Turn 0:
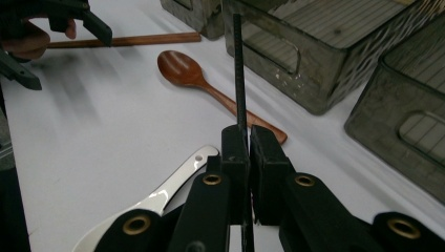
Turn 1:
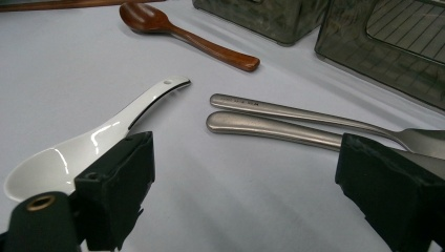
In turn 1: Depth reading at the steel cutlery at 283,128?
15.1 centimeters
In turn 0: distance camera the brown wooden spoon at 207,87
24.7 centimeters
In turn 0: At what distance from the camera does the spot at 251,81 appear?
25.8 centimeters
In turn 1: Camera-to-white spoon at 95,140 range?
14.8 centimeters
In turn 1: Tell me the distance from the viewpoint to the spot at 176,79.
18.4 centimeters
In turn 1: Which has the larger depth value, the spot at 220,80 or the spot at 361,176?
the spot at 220,80
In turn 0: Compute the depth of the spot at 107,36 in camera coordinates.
27.1 centimeters
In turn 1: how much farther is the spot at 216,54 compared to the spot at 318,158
6.8 centimeters
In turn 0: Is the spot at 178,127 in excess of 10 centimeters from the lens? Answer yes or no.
yes
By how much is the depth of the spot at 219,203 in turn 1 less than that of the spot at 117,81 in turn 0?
16.0 centimeters
